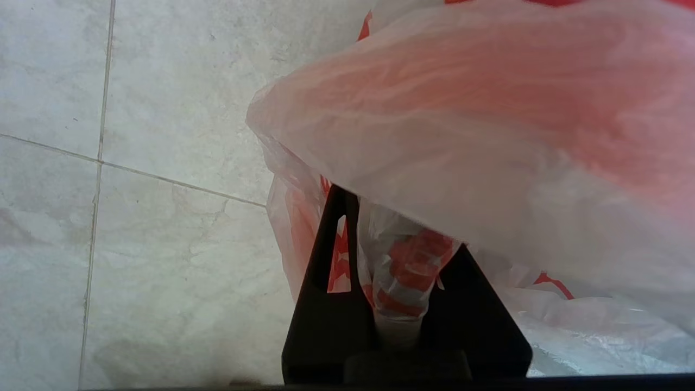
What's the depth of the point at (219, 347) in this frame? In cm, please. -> 44.3 cm.
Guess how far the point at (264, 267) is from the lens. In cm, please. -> 40.3 cm.
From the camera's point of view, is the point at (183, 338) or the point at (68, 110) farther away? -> The point at (183, 338).
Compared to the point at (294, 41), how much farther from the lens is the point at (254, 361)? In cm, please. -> 16.0 cm.
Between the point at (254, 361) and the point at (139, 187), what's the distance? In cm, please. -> 26.8 cm.
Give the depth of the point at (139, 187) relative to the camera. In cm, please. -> 33.7 cm.
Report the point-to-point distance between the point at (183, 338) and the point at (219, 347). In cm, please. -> 4.5 cm.
